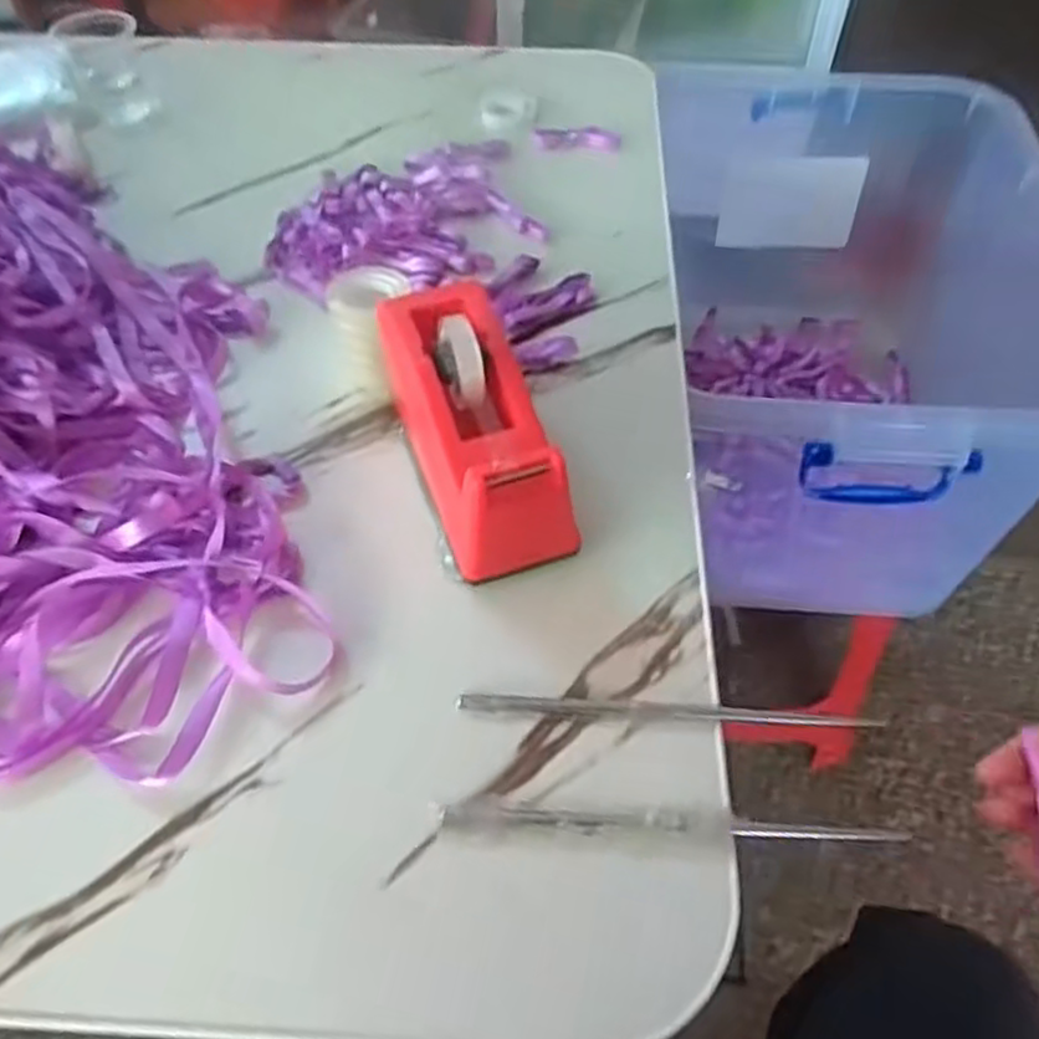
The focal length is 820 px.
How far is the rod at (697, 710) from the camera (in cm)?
36.0
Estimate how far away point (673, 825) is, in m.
0.323
